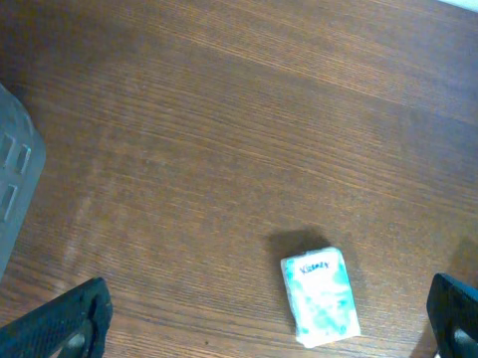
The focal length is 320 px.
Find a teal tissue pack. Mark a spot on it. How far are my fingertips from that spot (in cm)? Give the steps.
Where the fingertips would meet: pixel (269, 294), depth ≈ 9.5 cm
Teal tissue pack: pixel (314, 269), depth ≈ 27.9 cm
Ahead = object depth − fingertip depth = 27.9 − 9.5 = 18.4 cm
Right of the fingertips ≈ 3.7 cm
Down from the fingertips ≈ 4.4 cm
Distance = √(ahead² + right² + down²) = √(18.4² + 3.7² + 4.4²) = 19.3 cm
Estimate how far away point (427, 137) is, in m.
0.350
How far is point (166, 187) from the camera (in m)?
0.306
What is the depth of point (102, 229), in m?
0.291
